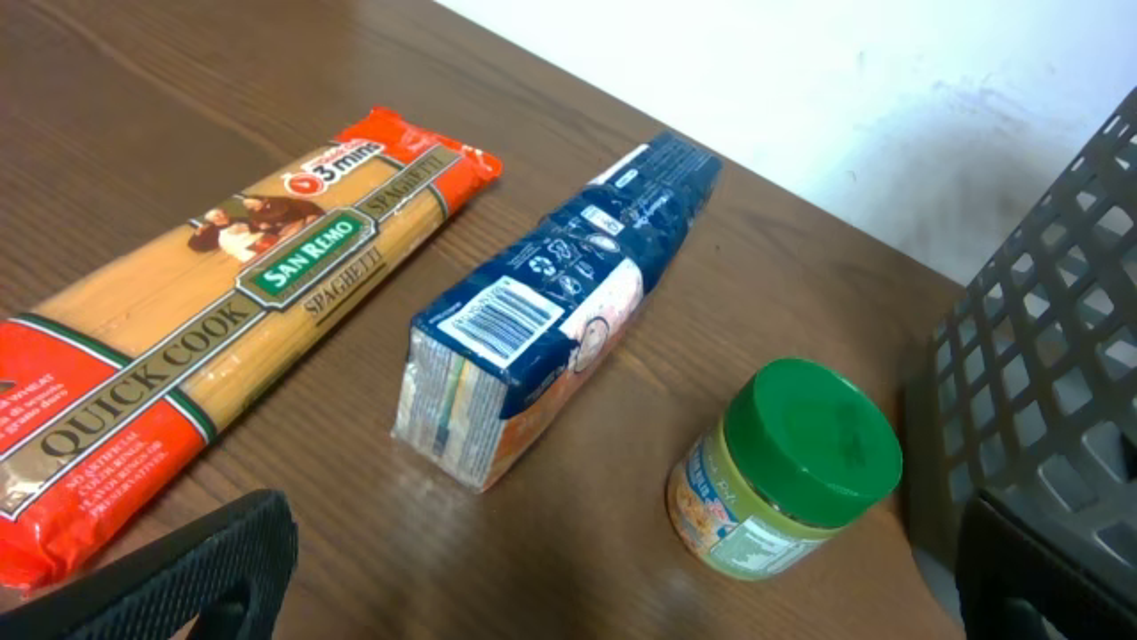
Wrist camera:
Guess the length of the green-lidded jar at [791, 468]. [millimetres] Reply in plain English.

Maybe 99mm.

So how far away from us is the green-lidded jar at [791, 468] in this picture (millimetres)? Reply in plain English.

Estimated at 211mm.

